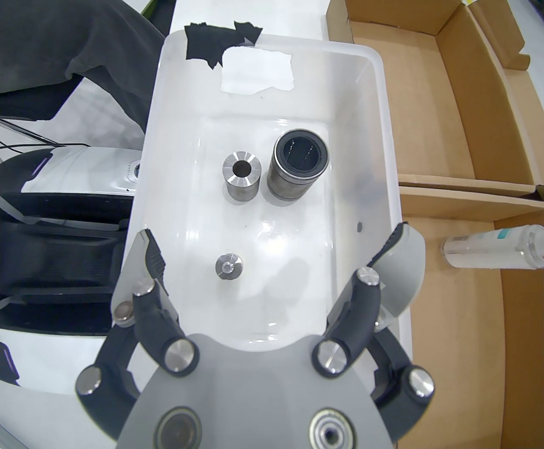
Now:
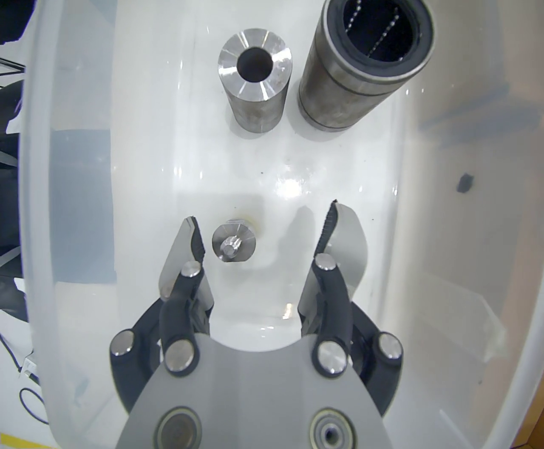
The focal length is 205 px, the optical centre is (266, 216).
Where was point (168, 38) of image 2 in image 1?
[189, 146]
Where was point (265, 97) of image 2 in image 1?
[247, 184]
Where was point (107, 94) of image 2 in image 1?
[143, 175]
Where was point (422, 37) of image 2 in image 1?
[322, 157]
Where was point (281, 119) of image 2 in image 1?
[257, 194]
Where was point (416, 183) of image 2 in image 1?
[344, 230]
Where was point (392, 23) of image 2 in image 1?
[310, 150]
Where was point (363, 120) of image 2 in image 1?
[307, 193]
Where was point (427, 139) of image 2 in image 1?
[345, 203]
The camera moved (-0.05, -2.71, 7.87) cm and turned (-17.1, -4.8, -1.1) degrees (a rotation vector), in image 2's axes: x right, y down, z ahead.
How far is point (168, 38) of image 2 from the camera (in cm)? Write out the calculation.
In image 1: (189, 146)
Lens distortion: too large to triangulate
Depth ≈ 14.4 cm
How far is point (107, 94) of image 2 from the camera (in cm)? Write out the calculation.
In image 1: (143, 175)
Lens distortion: too large to triangulate
Depth ≈ 16.2 cm
